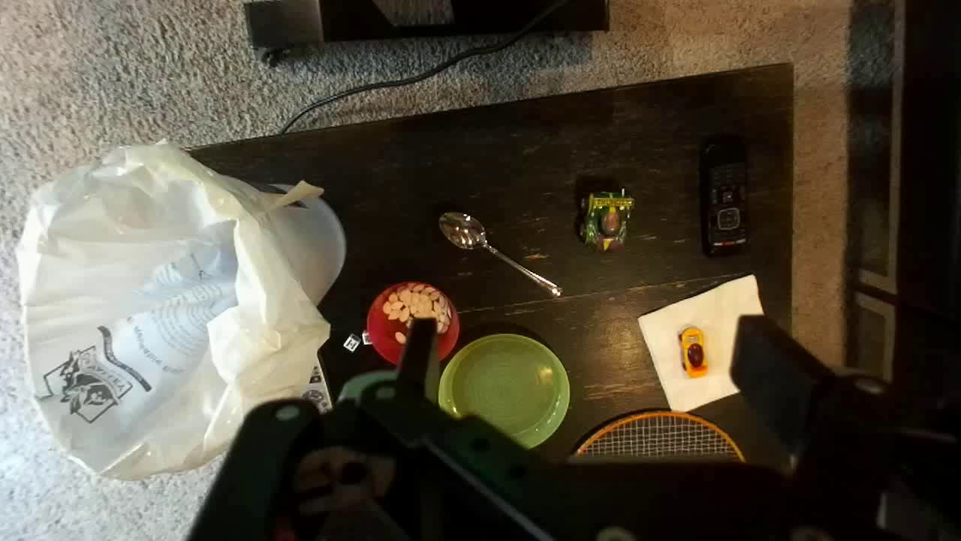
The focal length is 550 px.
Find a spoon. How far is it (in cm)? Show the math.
Location: (462, 228)
Opposite edges: (441, 217), (561, 292)
Apparent size = √((561 − 441)² + (292 − 217)²) = 142 px
Actual size ≈ 19.3 cm
Distance from the camera = focal length × actual size ÷ apparent size = 550 × 19.3 ÷ 142 = 74.8 cm
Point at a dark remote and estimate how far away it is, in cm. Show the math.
Location: (722, 155)
Opposite edges: (722, 137), (724, 253)
Apparent size = √((724 − 722)² + (253 − 137)²) = 116 px
Actual size ≈ 15.0 cm
Distance from the camera = focal length × actual size ÷ apparent size = 550 × 15.0 ÷ 116 = 71.1 cm
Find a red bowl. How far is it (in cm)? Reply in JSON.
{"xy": [385, 327], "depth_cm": 74.1}
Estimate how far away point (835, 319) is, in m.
1.223
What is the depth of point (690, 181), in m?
0.720
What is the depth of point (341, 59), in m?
1.066
